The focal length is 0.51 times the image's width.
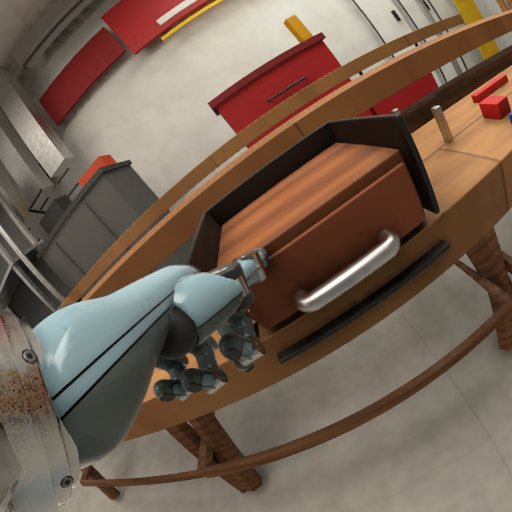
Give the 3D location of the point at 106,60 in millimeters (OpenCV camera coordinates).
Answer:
(-1793, -2345, 2131)

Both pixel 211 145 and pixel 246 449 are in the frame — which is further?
pixel 211 145

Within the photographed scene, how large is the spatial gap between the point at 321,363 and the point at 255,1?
3.80 meters

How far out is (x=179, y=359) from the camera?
180 millimetres

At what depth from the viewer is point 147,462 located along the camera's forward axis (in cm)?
128.1

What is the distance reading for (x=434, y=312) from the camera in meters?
0.97

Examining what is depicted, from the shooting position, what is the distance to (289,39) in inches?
93.91

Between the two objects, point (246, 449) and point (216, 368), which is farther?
point (246, 449)

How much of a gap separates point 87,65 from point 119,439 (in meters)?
3.75

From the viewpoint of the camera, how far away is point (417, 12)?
2.02 metres

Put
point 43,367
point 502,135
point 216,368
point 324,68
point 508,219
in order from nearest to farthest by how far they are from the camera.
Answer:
point 43,367 → point 216,368 → point 502,135 → point 508,219 → point 324,68

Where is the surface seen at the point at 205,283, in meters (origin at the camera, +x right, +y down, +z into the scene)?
(-0.024, 0.013, 0.120)

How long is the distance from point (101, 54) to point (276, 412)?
12.761ft

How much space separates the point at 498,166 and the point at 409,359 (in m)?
0.98

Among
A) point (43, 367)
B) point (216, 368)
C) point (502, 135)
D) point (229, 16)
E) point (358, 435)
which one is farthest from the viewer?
point (229, 16)

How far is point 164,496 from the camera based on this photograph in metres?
0.99

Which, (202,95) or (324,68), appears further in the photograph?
(202,95)

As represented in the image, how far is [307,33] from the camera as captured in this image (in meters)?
1.54

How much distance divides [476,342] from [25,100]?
14.168 feet

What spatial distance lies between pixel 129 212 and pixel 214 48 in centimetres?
223.9

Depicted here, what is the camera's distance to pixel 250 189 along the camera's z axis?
324 mm

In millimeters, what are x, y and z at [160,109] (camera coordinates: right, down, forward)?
(-1154, -1770, 2658)

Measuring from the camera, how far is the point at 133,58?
2.31 metres
